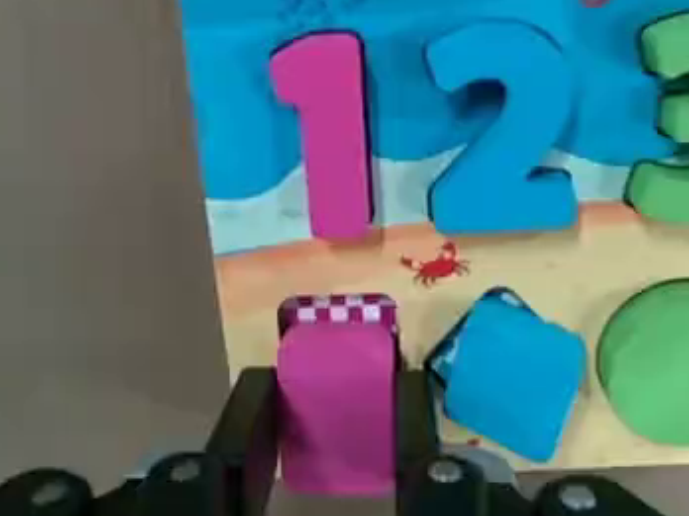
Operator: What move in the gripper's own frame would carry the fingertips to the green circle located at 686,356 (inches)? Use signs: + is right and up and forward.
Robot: [2.8, 0.4, 0.1]
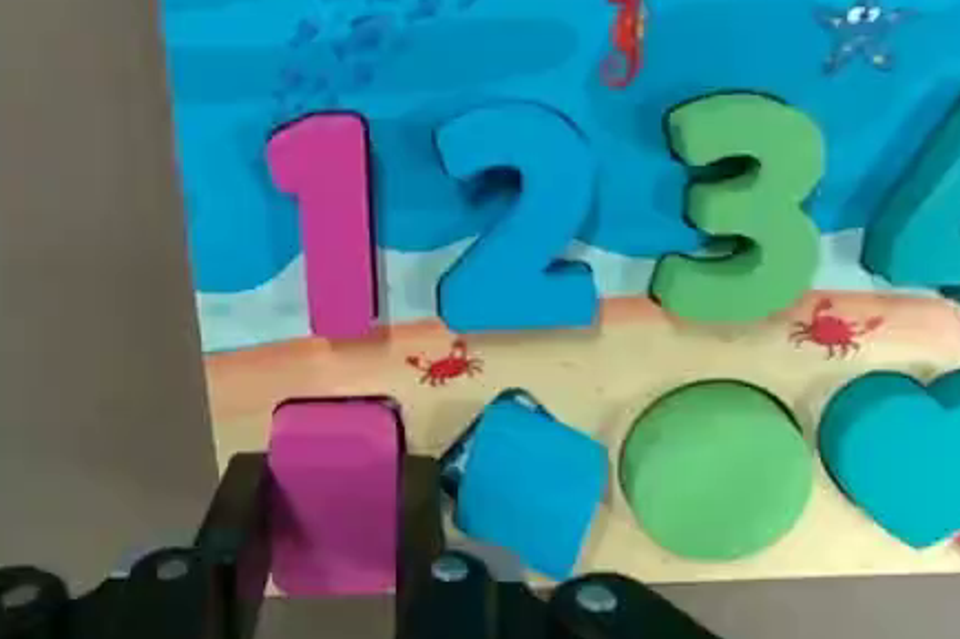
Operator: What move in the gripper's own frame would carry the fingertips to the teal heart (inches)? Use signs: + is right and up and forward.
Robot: [4.4, 0.3, 0.2]
